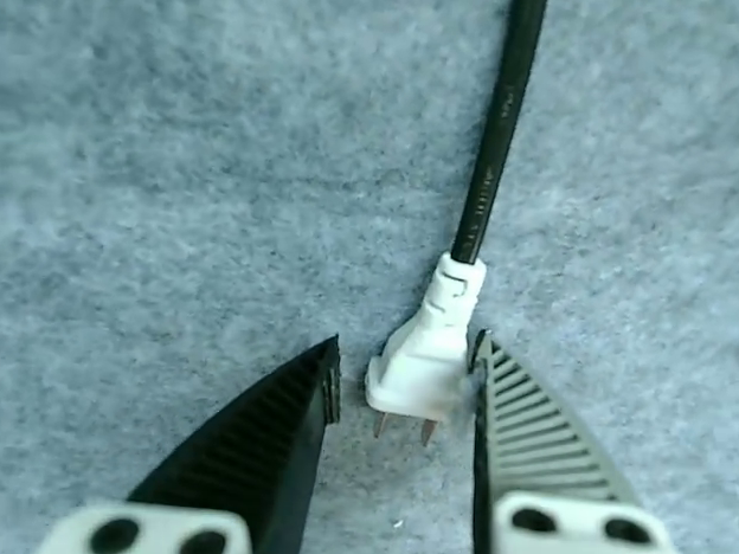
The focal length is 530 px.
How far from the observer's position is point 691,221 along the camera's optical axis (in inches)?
4.44

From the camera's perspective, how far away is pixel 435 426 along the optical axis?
14.1 cm

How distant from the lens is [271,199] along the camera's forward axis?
4.05 inches

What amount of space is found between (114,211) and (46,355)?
4.2cm

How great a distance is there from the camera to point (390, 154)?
0.100 meters

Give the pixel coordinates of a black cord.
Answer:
(495,127)

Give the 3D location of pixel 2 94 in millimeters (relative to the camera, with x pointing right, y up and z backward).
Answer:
(-61, 30, -89)

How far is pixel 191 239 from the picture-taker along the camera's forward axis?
106 millimetres

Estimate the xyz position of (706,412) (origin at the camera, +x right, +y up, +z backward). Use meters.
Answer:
(0.093, -0.037, -0.148)

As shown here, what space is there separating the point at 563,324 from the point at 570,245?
22 millimetres

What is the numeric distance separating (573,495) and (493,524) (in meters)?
0.015

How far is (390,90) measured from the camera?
0.093 m

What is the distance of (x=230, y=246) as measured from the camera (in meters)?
0.108

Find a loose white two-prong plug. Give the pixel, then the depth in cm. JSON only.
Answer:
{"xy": [424, 364], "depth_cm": 12.0}

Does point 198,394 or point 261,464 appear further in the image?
point 198,394

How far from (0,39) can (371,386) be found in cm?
9.6

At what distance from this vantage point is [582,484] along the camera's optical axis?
0.267 feet

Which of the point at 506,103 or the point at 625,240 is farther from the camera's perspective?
the point at 625,240

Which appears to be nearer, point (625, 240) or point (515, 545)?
point (515, 545)
